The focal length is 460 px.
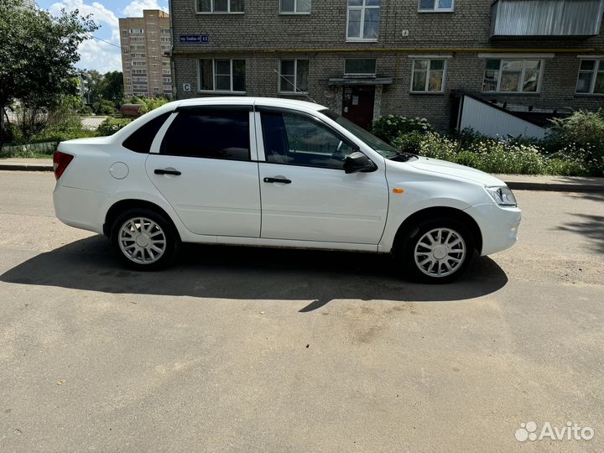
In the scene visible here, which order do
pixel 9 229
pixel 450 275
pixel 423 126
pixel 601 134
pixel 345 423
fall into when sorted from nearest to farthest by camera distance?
pixel 345 423, pixel 450 275, pixel 9 229, pixel 601 134, pixel 423 126

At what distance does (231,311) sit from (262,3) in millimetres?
17941

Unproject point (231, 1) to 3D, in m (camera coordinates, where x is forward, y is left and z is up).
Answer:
(19.16, 2.98, 9.45)

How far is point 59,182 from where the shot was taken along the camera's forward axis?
4785mm

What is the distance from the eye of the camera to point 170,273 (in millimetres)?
4781

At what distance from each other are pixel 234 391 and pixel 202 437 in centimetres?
42

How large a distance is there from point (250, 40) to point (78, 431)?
19.0m

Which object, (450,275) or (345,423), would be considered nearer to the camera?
(345,423)

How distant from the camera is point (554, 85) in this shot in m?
18.3

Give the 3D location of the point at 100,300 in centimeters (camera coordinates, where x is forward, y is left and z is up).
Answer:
(412, 182, -67)

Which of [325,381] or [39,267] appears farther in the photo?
[39,267]

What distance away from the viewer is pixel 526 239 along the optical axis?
20.7ft

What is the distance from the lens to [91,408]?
8.80ft

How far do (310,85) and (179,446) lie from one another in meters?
18.3

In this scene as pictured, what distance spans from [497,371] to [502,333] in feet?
1.94

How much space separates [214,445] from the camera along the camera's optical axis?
2.40 m

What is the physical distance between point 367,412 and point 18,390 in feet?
7.02

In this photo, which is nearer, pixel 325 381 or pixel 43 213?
pixel 325 381

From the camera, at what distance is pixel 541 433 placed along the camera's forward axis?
2525mm

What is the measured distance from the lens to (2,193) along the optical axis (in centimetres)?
905

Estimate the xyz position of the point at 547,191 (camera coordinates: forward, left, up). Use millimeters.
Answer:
(10656, -5730, 813)

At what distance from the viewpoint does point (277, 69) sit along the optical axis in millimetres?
19406

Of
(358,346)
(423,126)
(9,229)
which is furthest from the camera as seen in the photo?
(423,126)
